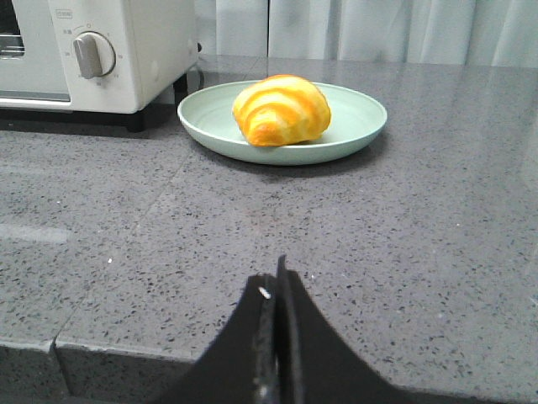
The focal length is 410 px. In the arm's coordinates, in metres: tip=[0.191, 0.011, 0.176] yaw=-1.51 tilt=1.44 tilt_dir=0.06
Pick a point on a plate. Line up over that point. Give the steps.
Plate: at (353, 126)
Where the gripper would land: below the picture
Gap right in the picture ~ 0.081 m
Gap up in the picture ~ 0.302 m
Picture right, in the arm's axes = (cos(yaw), sin(yaw)) = (cos(-1.51), sin(-1.51)) = (0.061, -0.998)
Picture up, in the arm's axes = (-sin(yaw), cos(yaw)) = (0.998, 0.061)
Move = gap right * picture right + gap up * picture up = 0.081 * (0.061, -0.998) + 0.302 * (0.998, 0.061) = (0.306, -0.062) m
New position = tip + move = (0.191, 0.011) + (0.306, -0.062) = (0.497, -0.051) m
Length of the move = sqrt(0.306**2 + (-0.062)**2) = 0.312 m
Lined up before the move (within 0.02 m)? 0.312 >= 0.02, so no
